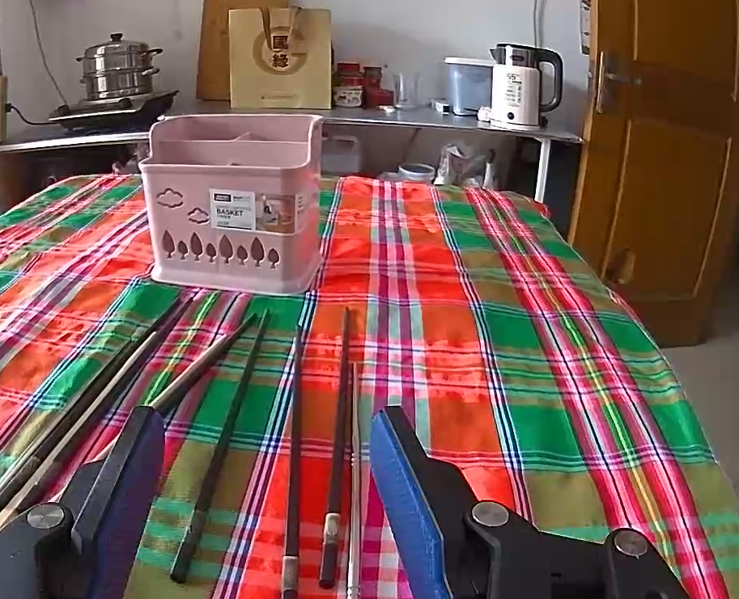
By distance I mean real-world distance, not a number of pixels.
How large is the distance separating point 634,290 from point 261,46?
1.448 m

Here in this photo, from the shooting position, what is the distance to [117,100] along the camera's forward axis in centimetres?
128.8

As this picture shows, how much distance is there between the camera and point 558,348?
36.3 cm

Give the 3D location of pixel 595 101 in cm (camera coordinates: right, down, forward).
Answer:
(67.8, -55.2, 125.6)

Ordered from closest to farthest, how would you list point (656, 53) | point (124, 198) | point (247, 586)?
point (247, 586) < point (124, 198) < point (656, 53)

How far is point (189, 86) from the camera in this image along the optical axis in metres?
1.619

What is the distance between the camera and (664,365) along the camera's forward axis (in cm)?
34.3

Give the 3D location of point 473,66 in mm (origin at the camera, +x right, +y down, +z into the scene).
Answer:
(353, -711, 1412)

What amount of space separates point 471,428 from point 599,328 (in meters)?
0.172

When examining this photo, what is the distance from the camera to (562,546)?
0.254 feet

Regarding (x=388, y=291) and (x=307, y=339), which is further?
(x=388, y=291)

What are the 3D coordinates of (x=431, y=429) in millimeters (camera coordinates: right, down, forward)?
(38, 75, 284)

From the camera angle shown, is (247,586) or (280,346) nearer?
(247,586)

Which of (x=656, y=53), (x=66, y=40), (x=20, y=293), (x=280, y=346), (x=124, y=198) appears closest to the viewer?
(x=280, y=346)

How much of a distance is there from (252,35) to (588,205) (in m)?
1.122

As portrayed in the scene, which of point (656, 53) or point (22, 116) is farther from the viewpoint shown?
point (22, 116)

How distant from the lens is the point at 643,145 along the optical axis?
1321 millimetres

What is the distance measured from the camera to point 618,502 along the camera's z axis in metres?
0.234

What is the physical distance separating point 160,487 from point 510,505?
17.9cm

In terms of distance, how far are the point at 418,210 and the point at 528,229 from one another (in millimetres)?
145

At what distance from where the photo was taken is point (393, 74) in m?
1.623

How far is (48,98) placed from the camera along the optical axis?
4.862 feet

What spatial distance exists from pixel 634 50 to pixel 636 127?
231 mm
